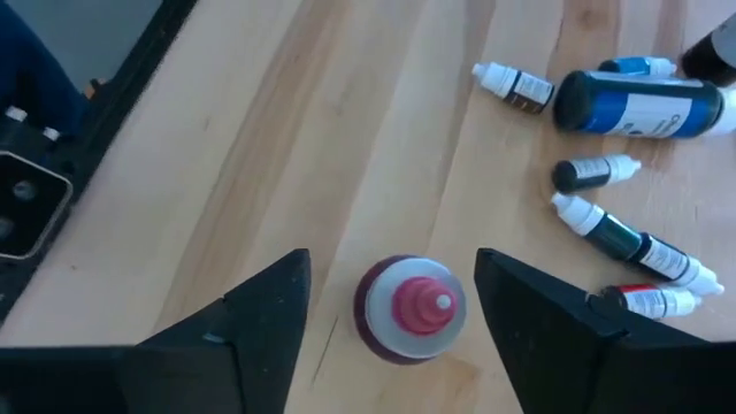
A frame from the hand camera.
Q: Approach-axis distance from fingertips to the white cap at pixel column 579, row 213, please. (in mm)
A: 92 millimetres.
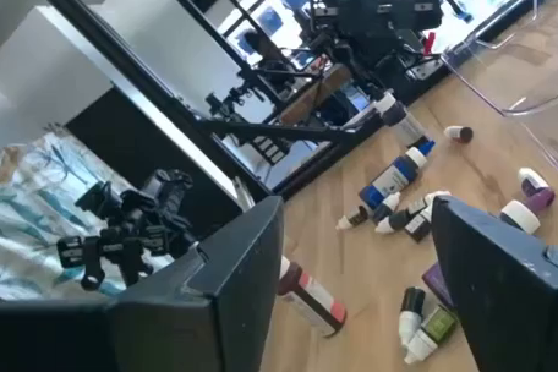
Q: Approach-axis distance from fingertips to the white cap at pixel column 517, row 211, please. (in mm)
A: 172 millimetres.
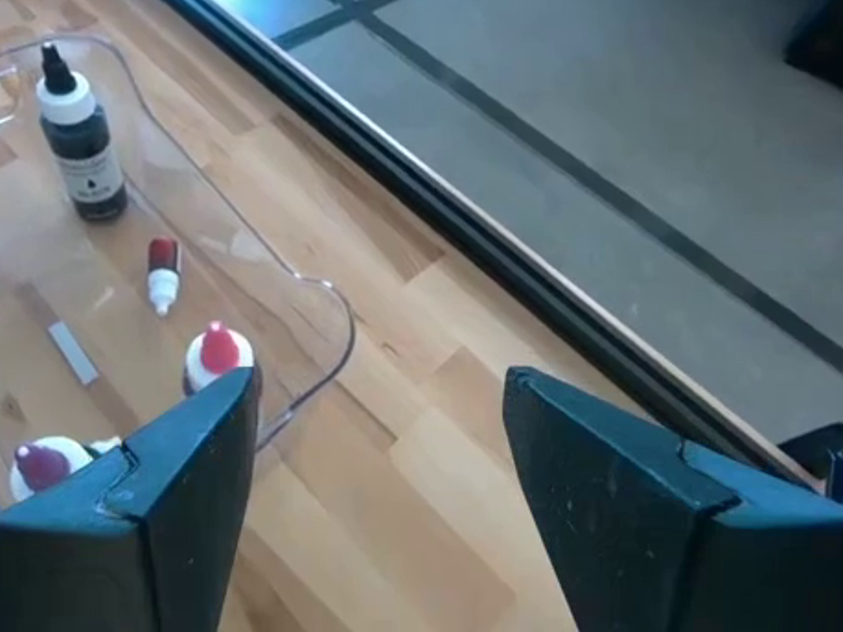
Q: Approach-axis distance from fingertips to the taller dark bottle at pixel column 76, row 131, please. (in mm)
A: 246 millimetres.
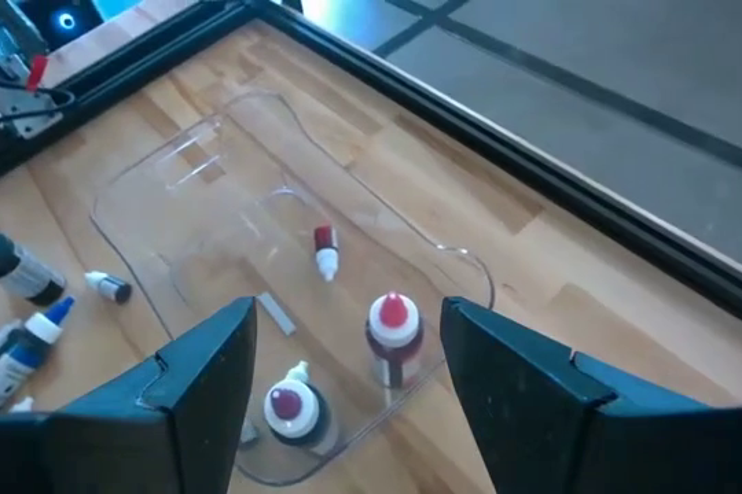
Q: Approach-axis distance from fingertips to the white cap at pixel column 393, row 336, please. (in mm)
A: 113 millimetres.
